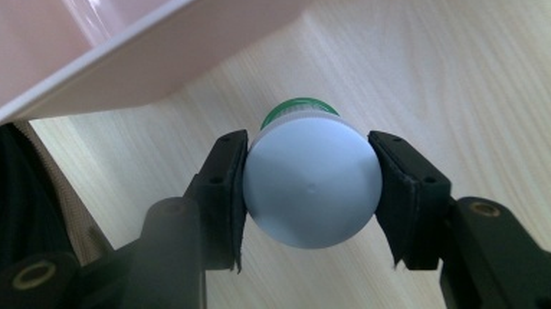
Operator: the small white-lidded jar seen at (312, 174), width
Round it.
Robot: 4 cm
Operator: What's the camera's distance to the small white-lidded jar seen at (312, 174)? Round it.
Robot: 8 cm
Operator: Range to the pink box seen at (99, 32)? Round it.
Robot: 21 cm
